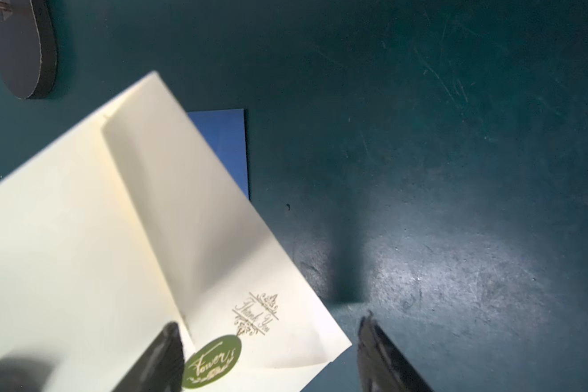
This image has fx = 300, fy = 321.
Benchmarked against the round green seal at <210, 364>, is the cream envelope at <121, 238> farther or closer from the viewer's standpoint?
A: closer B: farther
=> A: closer
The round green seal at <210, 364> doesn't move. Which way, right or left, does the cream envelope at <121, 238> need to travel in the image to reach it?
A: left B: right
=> B: right
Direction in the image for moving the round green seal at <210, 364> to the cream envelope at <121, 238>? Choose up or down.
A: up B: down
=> A: up
